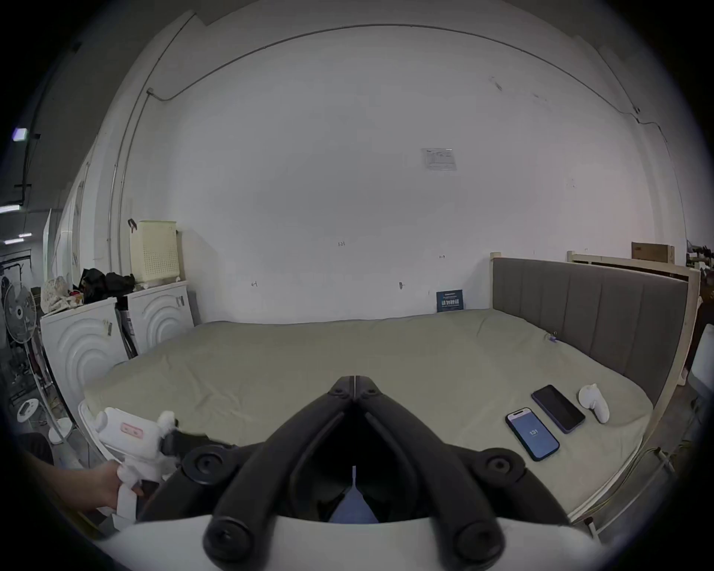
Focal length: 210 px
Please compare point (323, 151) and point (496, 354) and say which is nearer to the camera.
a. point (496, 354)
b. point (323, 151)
a

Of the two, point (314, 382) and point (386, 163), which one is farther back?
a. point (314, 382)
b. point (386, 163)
b

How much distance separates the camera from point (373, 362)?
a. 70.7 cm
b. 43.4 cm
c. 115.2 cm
a

